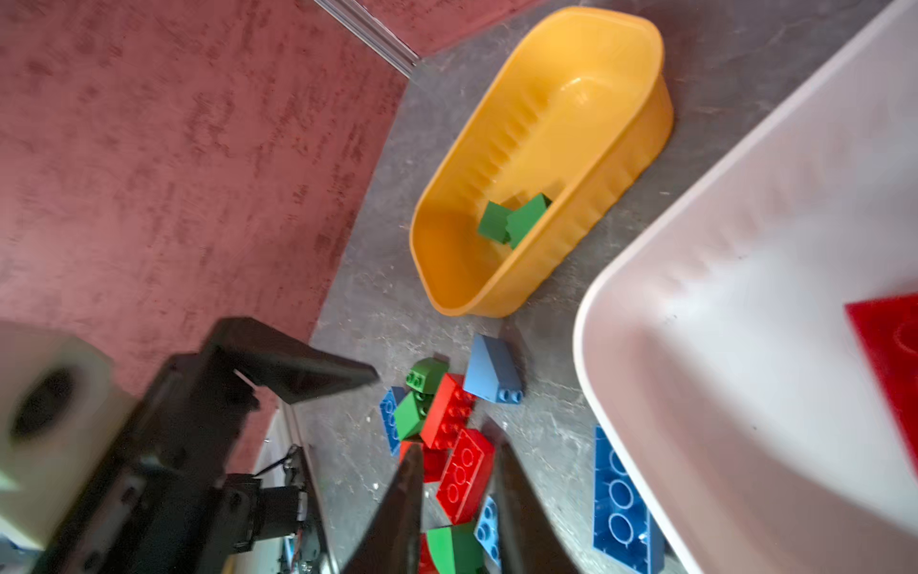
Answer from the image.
Question: Quick one: depth of the blue lego at column 492, row 379?
Answer: It's about 0.266 m away.

Question: Would you mind estimating how wide the blue lego at column 492, row 379 is?
Answer: The blue lego at column 492, row 379: about 0.043 m.

Question: Which object lies further away from the lens, the white container at column 737, row 401 or the blue brick at column 393, row 397?
Answer: The blue brick is deeper.

